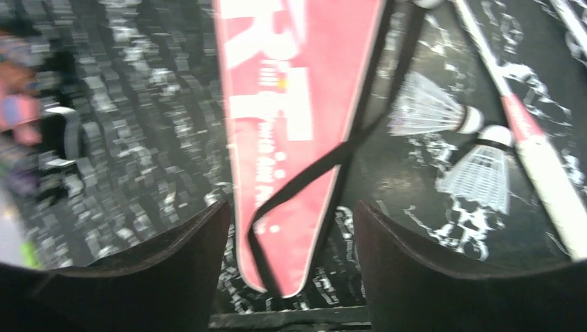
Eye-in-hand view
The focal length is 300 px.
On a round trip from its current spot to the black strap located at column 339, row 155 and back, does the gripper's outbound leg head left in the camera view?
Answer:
no
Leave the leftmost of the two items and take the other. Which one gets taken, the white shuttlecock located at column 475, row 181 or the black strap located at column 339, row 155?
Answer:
the white shuttlecock
